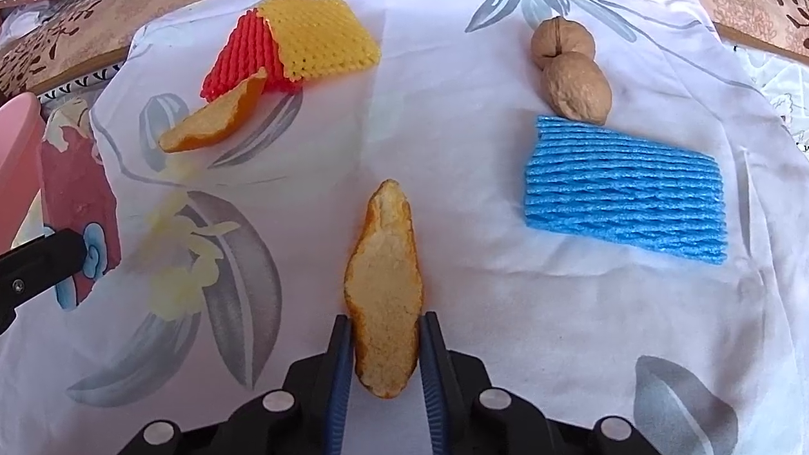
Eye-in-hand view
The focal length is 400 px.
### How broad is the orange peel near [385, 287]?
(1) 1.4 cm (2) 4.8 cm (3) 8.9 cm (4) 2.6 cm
(4)

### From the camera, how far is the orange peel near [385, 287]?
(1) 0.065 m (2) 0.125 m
(2)

